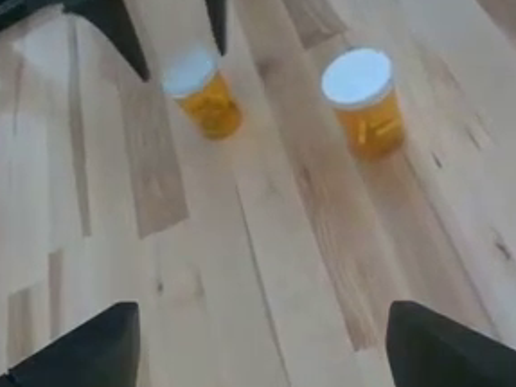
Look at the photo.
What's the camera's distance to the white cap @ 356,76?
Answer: 36.8 cm
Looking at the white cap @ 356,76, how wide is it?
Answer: 4.4 cm
